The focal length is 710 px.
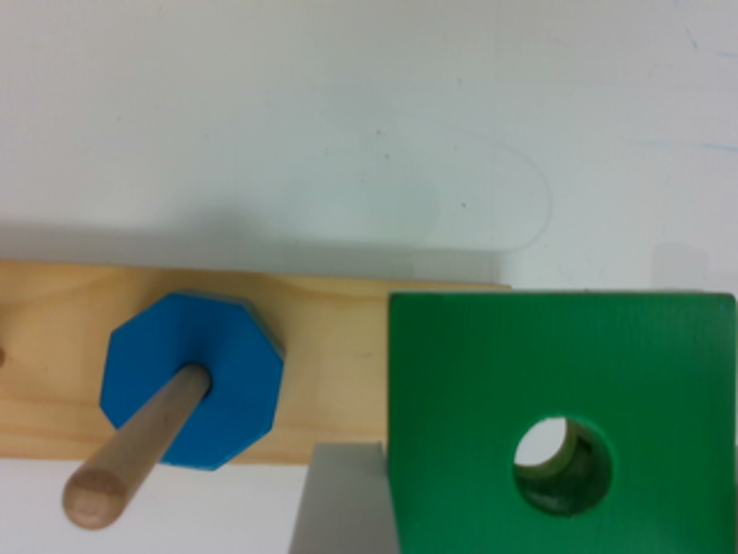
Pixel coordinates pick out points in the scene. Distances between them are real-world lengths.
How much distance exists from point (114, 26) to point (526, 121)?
198mm

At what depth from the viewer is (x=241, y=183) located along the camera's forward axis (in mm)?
333

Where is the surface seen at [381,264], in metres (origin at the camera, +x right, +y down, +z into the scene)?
(0.005, -0.005, 0.339)

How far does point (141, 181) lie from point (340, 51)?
0.363ft

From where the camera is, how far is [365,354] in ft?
1.05

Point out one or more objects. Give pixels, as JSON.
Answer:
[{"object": "green block", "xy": [554, 425]}]

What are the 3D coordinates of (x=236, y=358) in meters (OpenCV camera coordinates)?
(-0.054, 0.034, 0.286)

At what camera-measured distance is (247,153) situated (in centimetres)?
33.3

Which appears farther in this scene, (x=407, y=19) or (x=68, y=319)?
(x=407, y=19)

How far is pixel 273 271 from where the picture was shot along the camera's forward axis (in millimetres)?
335

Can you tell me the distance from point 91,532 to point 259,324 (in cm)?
13.5

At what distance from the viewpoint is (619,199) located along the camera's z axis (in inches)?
13.66

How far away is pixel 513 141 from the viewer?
0.34m

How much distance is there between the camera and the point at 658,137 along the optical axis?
0.35 meters

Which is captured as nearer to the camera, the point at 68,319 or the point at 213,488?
the point at 68,319

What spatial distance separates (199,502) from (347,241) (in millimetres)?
142

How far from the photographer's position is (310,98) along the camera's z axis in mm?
335
